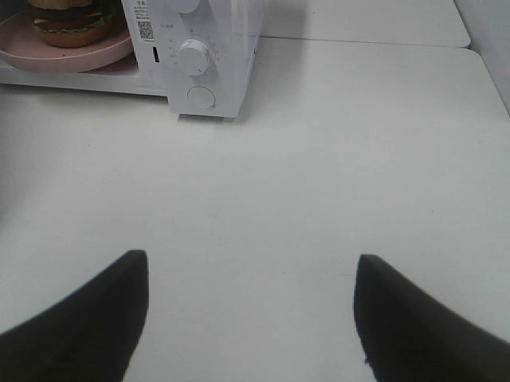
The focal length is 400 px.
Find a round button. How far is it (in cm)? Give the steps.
Location: (201, 97)
Endpoints: (188, 97), (214, 97)
Size in the image = 214 − 188 = 26 px
Actual size ≈ 3.3 cm
Depth = focal length × actual size / size in the image = 400 × 3.3 / 26 = 50.8 cm
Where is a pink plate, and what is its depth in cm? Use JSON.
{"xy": [21, 49], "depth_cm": 51.0}
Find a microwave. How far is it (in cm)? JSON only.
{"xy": [194, 48], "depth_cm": 42.6}
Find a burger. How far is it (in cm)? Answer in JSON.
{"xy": [64, 23], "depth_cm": 46.9}
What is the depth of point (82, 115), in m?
0.54
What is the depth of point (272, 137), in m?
0.51
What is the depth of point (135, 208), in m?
0.44
